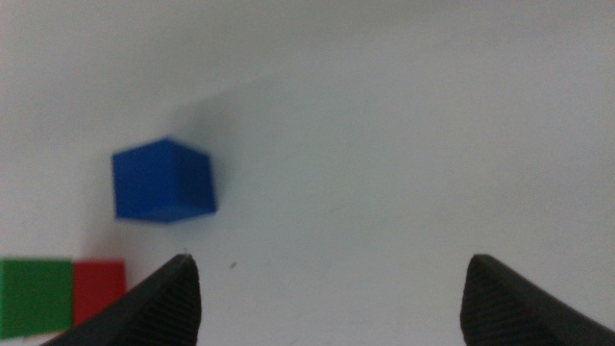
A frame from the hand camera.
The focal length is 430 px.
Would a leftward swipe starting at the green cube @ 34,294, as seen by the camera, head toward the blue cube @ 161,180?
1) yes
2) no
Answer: 2
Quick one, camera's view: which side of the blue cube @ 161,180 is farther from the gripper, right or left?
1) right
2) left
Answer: 2
